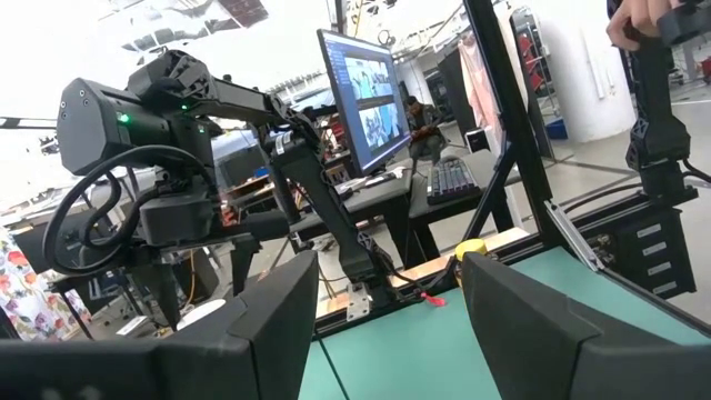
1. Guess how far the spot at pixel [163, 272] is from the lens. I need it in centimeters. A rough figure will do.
Approximately 35 cm.
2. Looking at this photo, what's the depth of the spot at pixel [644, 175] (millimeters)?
Maybe 711 mm.
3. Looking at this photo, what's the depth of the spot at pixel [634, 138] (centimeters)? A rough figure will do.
70 cm, roughly.
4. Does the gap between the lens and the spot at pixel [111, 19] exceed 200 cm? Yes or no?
Yes.
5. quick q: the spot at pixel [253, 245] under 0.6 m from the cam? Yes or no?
Yes.
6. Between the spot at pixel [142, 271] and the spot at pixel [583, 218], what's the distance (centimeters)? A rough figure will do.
roughly 78 cm
